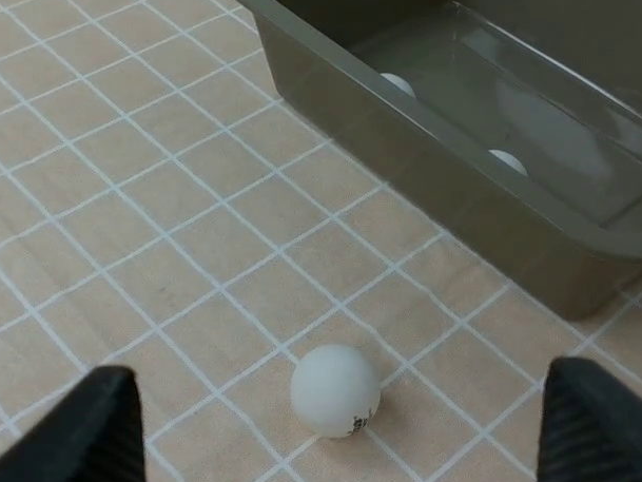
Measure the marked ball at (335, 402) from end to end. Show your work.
Real span: about 4.0 cm
Edges: (335, 344), (335, 438)
Span in pixels = 438 - 344 = 94 px
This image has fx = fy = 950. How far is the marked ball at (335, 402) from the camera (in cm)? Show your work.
Depth = focal length * real span / span in pixels = 950 * 4.0 / 94 = 40.4 cm
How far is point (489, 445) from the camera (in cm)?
42.8
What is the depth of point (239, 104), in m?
0.59
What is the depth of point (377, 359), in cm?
45.8
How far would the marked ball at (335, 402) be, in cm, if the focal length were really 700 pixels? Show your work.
Depth = focal length * real span / span in pixels = 700 * 4.0 / 94 = 29.8 cm
